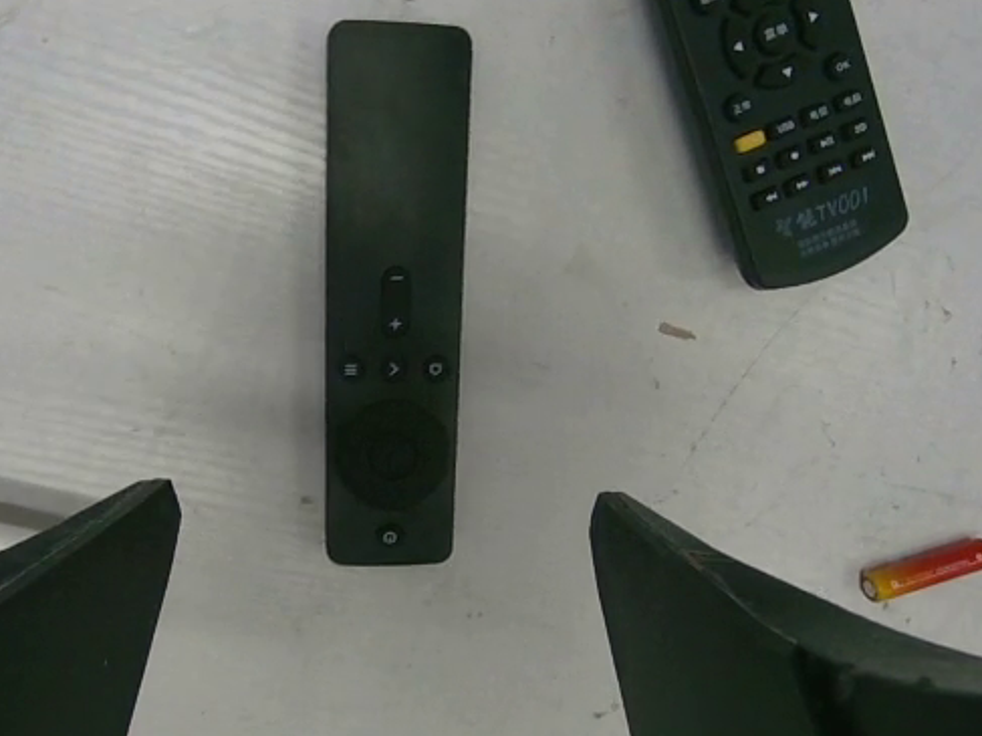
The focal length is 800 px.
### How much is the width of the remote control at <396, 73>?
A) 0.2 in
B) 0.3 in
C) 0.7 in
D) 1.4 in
D)

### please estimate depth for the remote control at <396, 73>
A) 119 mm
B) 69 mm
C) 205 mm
C)

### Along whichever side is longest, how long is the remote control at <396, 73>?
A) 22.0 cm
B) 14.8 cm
B)

